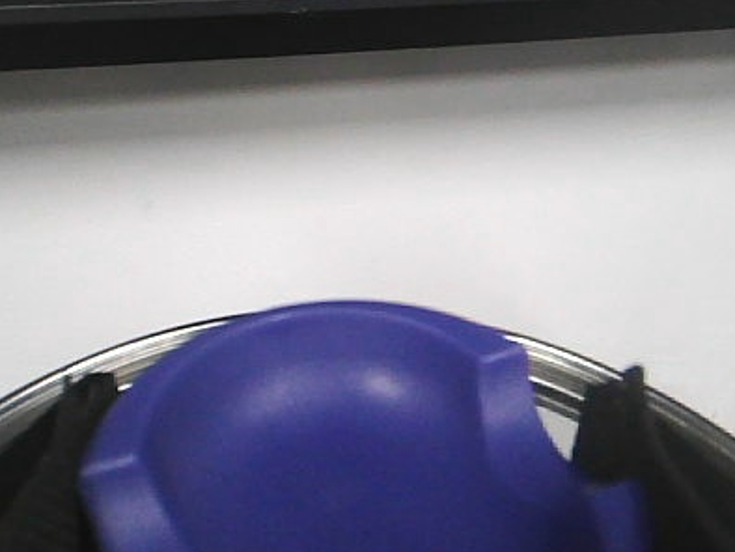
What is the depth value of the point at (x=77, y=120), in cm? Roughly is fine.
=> 38
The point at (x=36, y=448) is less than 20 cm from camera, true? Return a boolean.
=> true
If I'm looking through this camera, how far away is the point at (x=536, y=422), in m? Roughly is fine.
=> 0.11
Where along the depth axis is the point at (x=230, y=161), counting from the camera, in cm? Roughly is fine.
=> 40
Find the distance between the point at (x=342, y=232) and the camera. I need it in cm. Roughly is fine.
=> 42
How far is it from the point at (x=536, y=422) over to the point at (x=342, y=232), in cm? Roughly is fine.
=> 32
